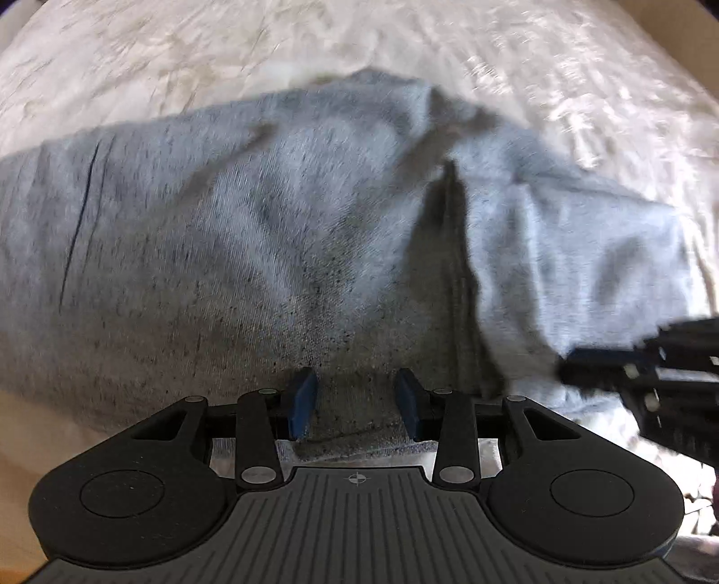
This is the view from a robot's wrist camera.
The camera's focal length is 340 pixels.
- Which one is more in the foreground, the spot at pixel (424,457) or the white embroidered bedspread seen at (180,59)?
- The spot at pixel (424,457)
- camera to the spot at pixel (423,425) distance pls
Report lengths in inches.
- 3.7 in
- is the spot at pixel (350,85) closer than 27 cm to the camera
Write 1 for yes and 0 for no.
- 1
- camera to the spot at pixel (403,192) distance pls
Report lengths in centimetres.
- 17.2 cm
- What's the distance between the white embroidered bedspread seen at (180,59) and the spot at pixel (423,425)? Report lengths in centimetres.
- 32.3 cm
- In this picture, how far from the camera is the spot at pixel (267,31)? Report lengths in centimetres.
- 22.3 cm
